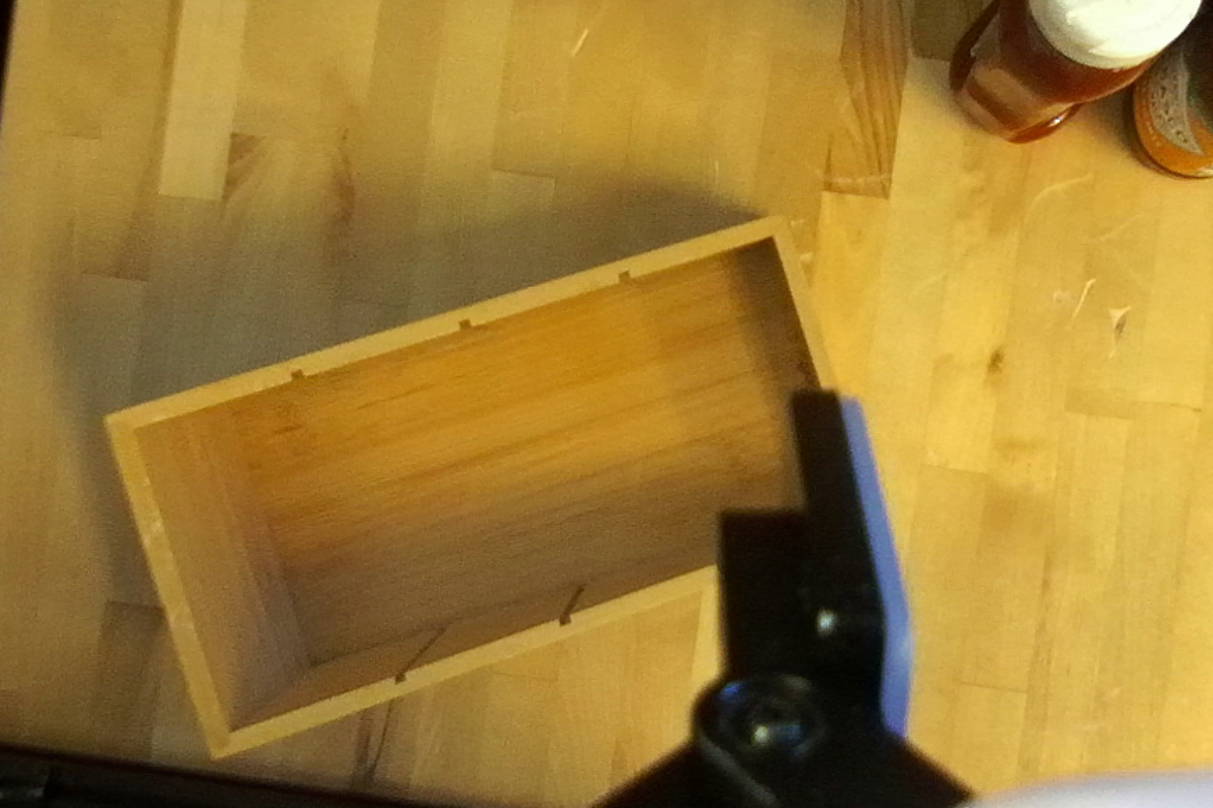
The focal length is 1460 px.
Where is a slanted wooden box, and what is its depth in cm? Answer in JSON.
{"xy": [422, 496], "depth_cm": 61.4}
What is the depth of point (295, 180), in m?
0.625
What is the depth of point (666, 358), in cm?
60.9
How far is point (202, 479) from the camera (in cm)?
55.2
